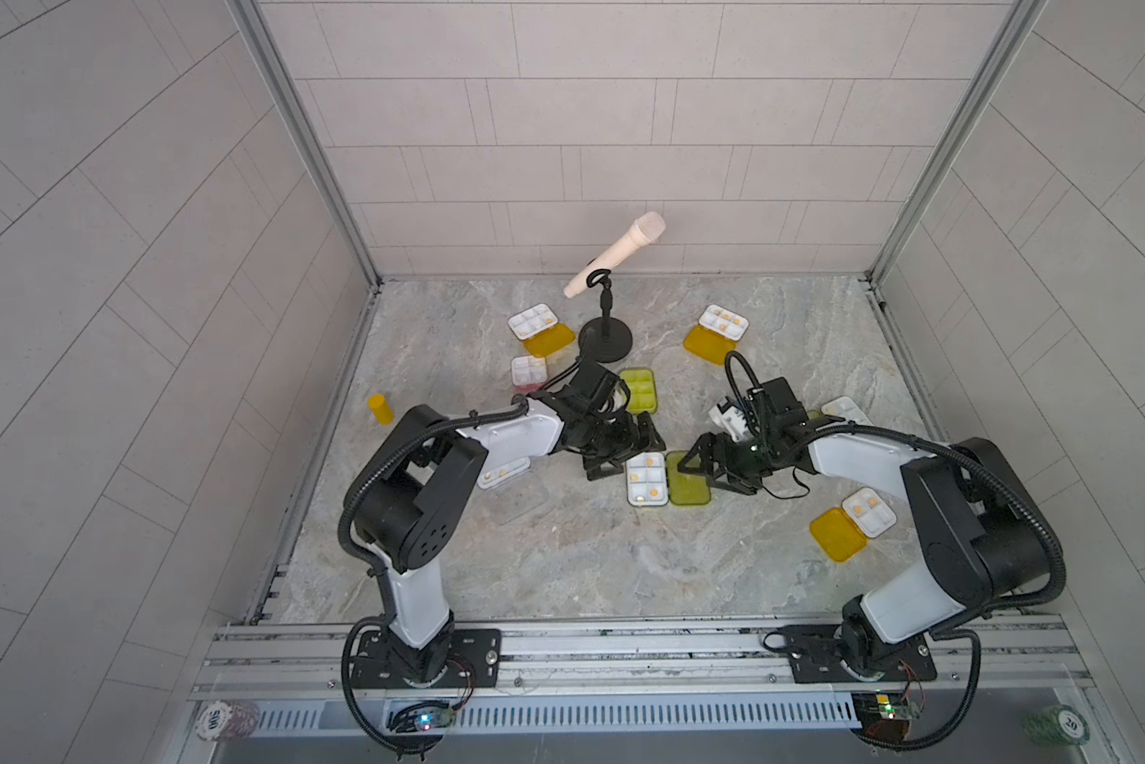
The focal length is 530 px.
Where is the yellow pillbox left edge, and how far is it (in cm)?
(386, 409), 98.7 cm
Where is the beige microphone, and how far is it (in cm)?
(651, 227), 87.3 cm
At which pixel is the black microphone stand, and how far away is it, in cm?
(606, 339), 109.9 cm
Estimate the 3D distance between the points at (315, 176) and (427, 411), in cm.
71.9
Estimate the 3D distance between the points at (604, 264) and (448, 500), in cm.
53.8
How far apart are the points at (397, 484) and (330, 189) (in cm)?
77.2
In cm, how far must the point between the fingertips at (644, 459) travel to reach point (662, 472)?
4.5
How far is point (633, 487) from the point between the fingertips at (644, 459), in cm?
5.2
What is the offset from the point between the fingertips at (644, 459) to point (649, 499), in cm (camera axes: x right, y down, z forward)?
0.9, 6.5, -0.6
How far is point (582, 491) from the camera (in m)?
0.899
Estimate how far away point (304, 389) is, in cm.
97.7
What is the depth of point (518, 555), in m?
0.836
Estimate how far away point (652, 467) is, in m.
0.927
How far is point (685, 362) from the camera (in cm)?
108.1
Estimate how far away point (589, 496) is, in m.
0.897
